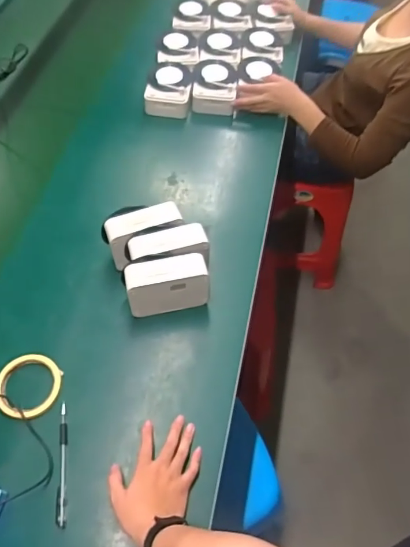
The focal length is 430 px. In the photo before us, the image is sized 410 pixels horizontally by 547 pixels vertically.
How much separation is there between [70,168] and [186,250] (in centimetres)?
39.3

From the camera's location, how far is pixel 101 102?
989mm

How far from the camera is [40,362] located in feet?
2.186

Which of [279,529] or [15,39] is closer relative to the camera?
[279,529]

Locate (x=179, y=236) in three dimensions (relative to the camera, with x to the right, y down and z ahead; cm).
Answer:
(-4.1, -6.0, 70.0)

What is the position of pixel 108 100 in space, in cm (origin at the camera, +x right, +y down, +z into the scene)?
(-21.9, -39.3, 99.1)

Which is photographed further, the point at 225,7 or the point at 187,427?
the point at 225,7

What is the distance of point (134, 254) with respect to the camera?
2.236ft

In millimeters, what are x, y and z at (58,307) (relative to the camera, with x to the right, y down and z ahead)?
(-244, 57, 722)

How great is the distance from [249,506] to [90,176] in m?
0.725

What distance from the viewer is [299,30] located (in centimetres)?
111.7

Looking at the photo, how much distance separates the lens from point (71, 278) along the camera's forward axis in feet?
2.470

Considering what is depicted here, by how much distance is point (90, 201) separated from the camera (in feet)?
2.847

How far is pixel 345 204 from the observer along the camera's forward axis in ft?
4.179

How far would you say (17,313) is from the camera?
27.99 inches

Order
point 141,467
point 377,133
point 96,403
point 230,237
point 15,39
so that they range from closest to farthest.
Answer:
point 141,467 < point 96,403 < point 230,237 < point 377,133 < point 15,39

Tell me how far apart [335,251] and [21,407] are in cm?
108.3

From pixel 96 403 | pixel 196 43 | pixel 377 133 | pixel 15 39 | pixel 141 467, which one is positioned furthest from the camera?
pixel 15 39

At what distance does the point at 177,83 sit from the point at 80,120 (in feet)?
0.761

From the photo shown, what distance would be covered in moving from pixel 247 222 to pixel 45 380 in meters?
0.447

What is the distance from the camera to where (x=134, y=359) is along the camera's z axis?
0.687 m

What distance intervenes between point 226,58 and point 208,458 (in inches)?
34.56
